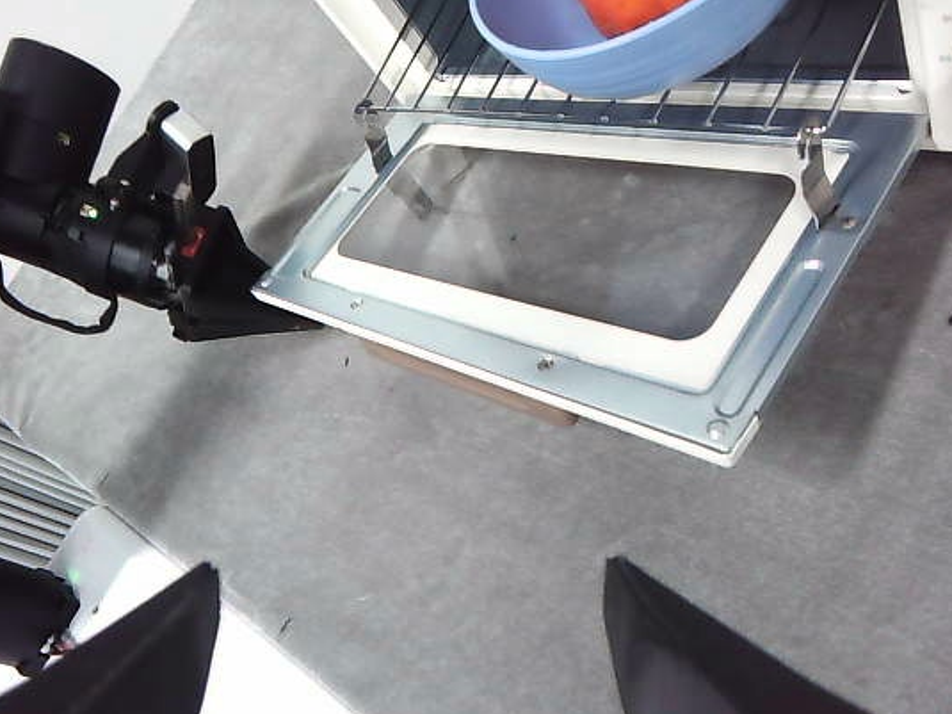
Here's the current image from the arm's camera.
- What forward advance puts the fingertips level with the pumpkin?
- 243 mm.
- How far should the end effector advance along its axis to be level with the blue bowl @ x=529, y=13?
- 269 mm.
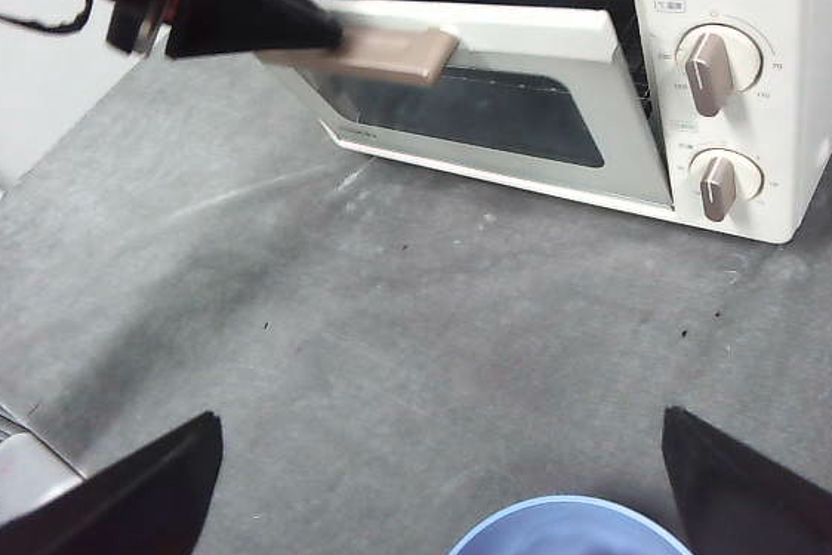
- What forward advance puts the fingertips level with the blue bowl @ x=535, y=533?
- 150 mm.
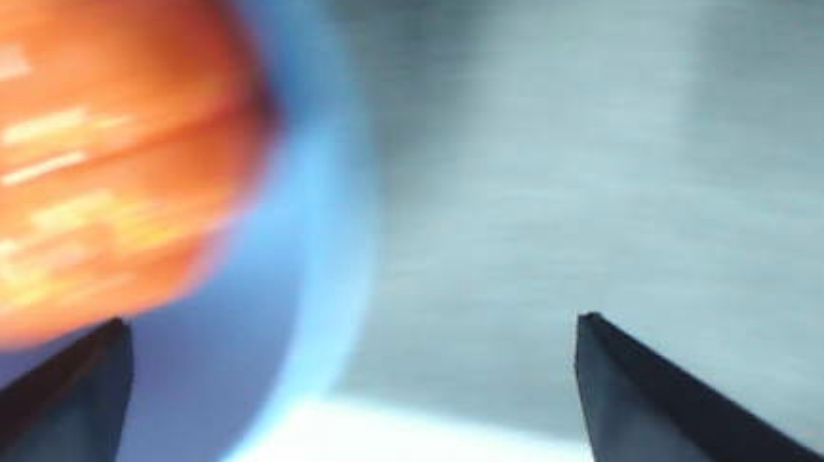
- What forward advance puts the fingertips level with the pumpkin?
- 22 mm.
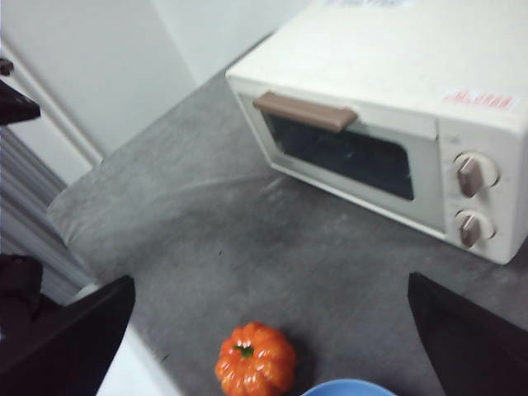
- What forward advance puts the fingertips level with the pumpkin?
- 175 mm.
